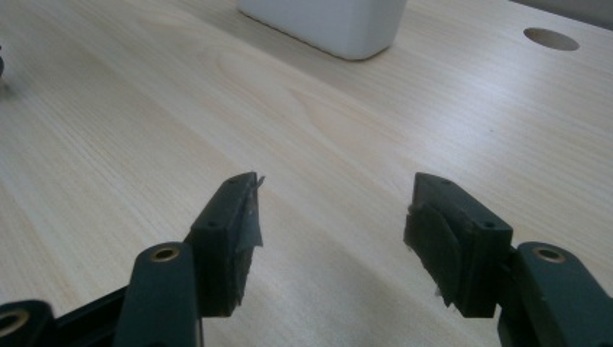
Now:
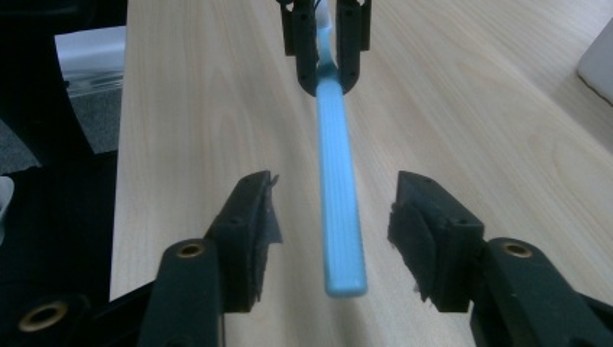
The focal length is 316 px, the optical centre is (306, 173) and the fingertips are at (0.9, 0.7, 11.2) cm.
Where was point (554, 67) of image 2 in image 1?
[221, 9]
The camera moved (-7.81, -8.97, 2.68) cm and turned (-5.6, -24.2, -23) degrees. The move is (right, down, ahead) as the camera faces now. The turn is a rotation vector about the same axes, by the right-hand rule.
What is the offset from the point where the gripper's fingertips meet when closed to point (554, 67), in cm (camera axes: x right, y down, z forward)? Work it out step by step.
In image 1: (221, 9)
Lens distortion: small
With the camera's turn undone = (221, 9) rotated by (5.6, 24.2, 23) degrees = (436, -31)
Parallax in x = 436 - 554 = -118 px
Pixels from centre = 436 - 306 = 130 px
Depth = (focal length * move right - pixels from centre * move ahead) / parallax = (316 * (-7.81) - 130 * 2.68) / (-118) = (-2467.96 - 348.4) / (-118) = -2816.36 / (-118) = 23.9 cm
Right of the camera: about 19.0 cm
Down from the camera: about -8.1 cm
From the fingertips = (right, down, depth) - fingertips = (19.0, -8.1, 23.9) - (0.9, 0.7, 11.2) = (18.1, -8.8, 12.7) cm
Between the fingers? no
